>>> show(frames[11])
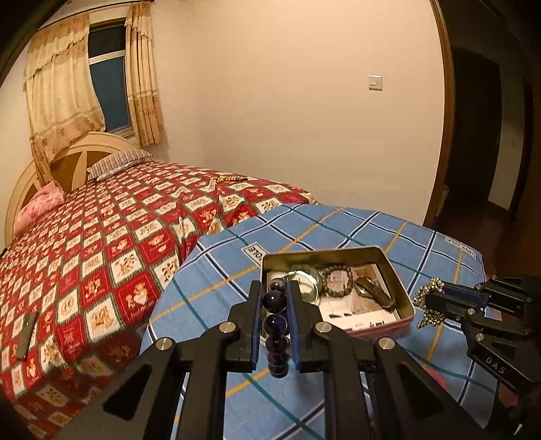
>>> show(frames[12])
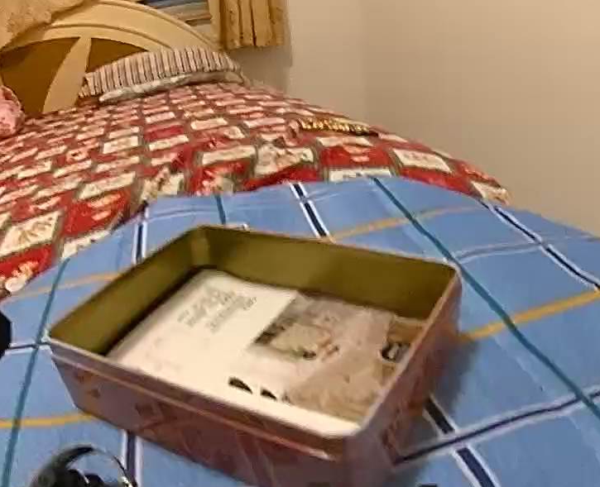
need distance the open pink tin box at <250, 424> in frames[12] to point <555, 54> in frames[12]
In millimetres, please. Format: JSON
{"answer_mm": 1550}
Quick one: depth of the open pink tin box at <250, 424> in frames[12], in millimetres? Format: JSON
{"answer_mm": 192}
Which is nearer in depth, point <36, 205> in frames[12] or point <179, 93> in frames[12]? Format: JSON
{"answer": "point <36, 205> in frames[12]"}
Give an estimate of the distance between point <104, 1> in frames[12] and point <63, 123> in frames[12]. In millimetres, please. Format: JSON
{"answer_mm": 794}
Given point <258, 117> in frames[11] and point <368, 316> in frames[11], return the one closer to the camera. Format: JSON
{"answer": "point <368, 316> in frames[11]"}
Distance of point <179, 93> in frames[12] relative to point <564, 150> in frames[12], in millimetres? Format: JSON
{"answer_mm": 1303}
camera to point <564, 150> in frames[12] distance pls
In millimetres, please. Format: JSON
{"answer_mm": 1411}
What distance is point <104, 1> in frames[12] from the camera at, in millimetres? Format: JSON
{"answer_mm": 2035}
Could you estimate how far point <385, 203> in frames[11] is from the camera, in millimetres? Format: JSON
{"answer_mm": 1257}
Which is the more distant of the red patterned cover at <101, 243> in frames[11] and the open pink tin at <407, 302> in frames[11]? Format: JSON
{"answer": "red patterned cover"}
